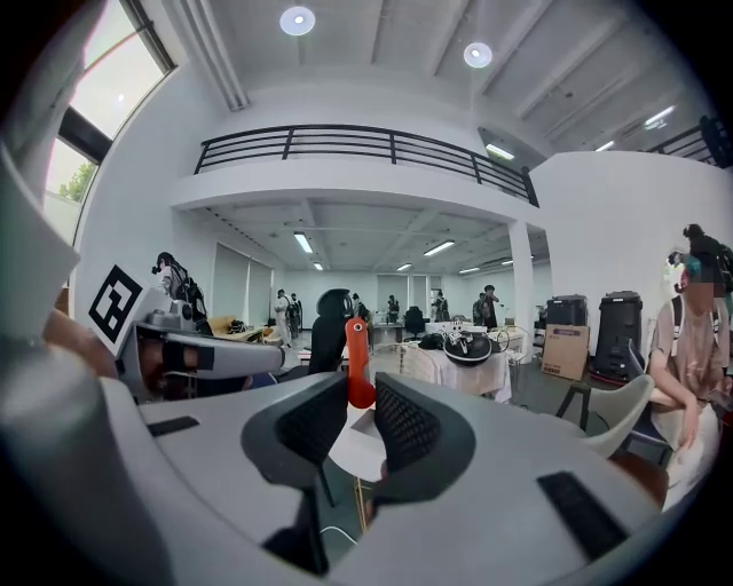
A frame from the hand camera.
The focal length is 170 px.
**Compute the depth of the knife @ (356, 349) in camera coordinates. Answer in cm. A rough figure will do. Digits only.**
11

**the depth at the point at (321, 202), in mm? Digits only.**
2533

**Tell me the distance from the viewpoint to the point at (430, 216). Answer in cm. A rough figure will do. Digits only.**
262

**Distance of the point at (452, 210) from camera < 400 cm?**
yep

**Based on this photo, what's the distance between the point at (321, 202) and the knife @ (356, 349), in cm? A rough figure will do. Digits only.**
289

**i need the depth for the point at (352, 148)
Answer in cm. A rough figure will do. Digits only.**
207

